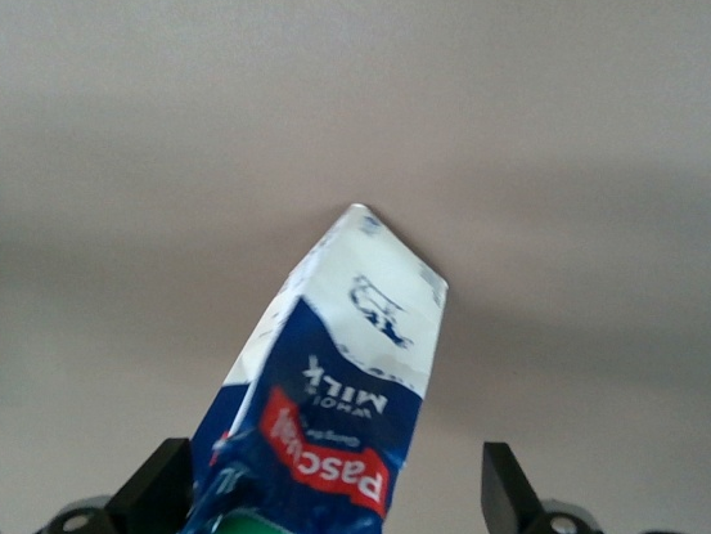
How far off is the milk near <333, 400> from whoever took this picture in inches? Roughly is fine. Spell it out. Six inches.
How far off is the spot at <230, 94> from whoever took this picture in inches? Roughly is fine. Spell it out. Twelve inches.
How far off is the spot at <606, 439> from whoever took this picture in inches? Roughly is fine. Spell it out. Thirteen inches.
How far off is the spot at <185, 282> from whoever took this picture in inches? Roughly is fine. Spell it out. Fourteen inches.
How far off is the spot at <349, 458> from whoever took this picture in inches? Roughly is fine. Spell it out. Six inches.
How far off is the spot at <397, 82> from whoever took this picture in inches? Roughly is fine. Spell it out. Eleven inches.
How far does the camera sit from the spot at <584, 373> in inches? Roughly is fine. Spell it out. Twelve inches.
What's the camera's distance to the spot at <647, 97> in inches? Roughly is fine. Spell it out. Ten inches.
